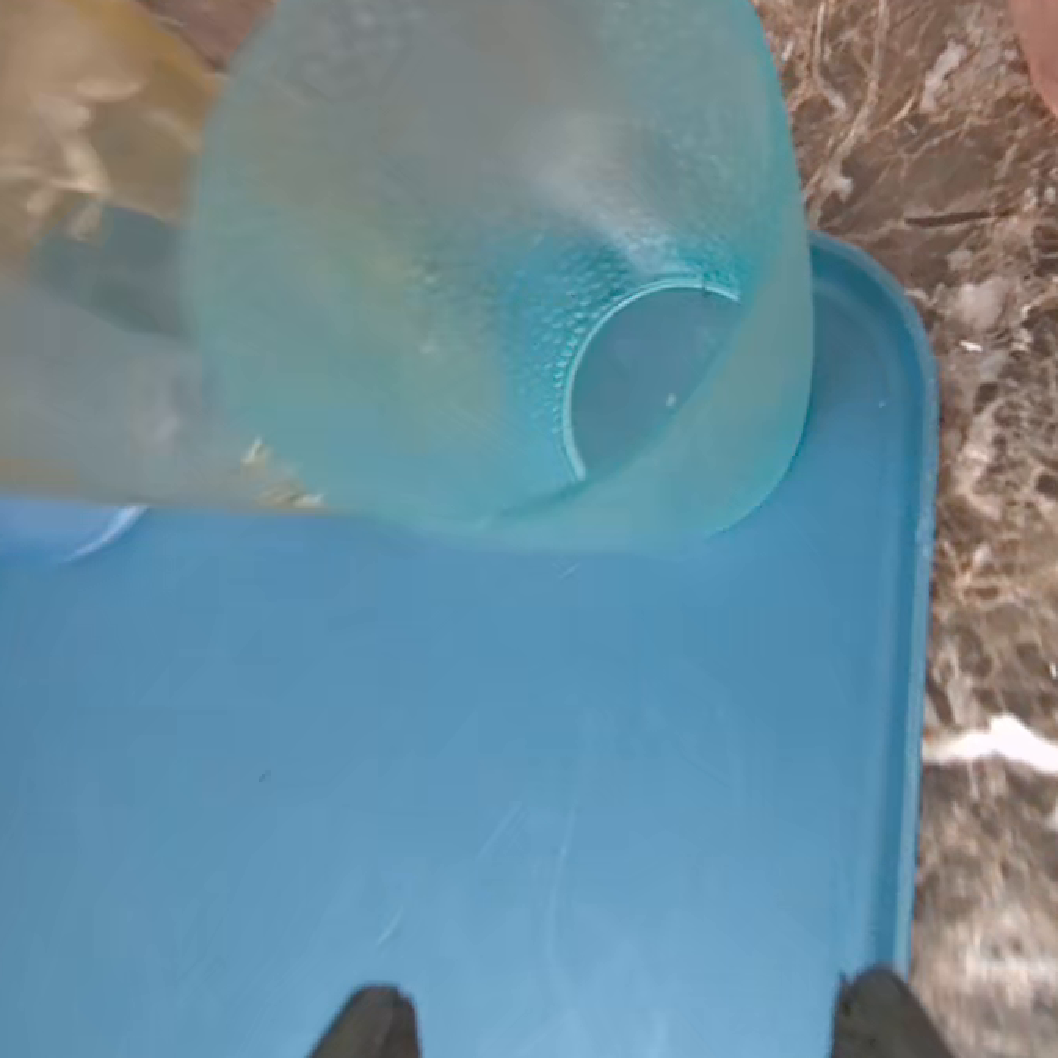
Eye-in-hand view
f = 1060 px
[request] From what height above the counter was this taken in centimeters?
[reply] Approximately 22.8 centimetres
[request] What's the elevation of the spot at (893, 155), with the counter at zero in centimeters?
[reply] Approximately 0.0 centimetres
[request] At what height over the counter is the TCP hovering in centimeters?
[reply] Approximately 13.2 centimetres
